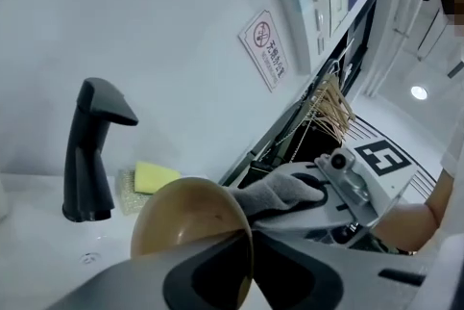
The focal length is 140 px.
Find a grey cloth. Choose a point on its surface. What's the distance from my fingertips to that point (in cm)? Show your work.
Where the fingertips would meet: at (257, 227), depth ≈ 11.0 cm
Grey cloth: at (278, 192), depth ≈ 11.6 cm
Forward = object depth - fingertip depth = 11.6 - 11.0 = 0.6 cm
Right of the fingertips ≈ 1.7 cm
Down from the fingertips ≈ -2.8 cm
Straight-line distance = √(forward² + right² + down²) = √(0.6² + 1.7² + (-2.8)²) = 3.3 cm
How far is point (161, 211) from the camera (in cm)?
12.7
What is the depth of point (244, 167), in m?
0.612
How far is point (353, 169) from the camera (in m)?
0.144
